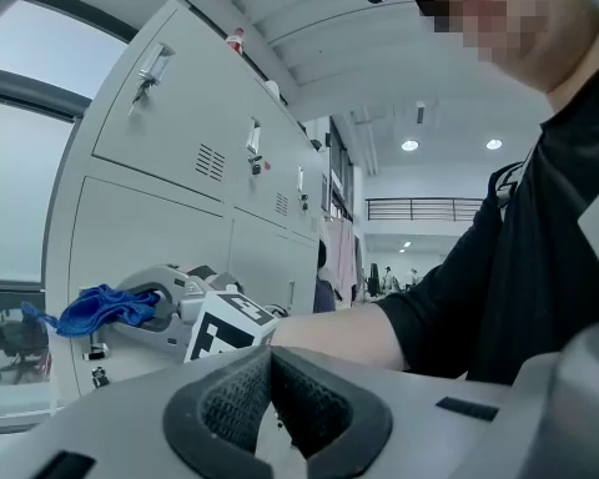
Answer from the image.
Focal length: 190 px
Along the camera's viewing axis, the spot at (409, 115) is 368 centimetres out.
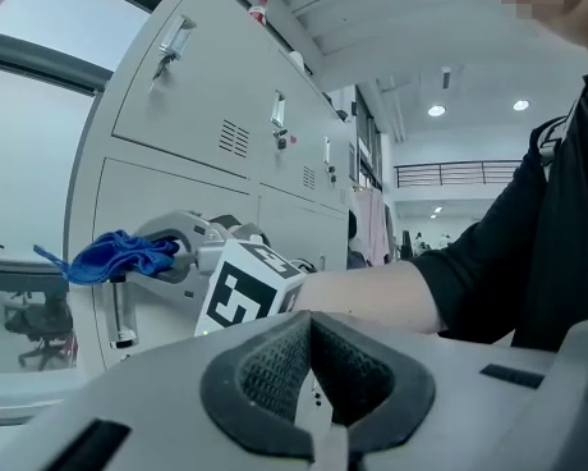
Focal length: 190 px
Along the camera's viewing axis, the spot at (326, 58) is 129 centimetres out.
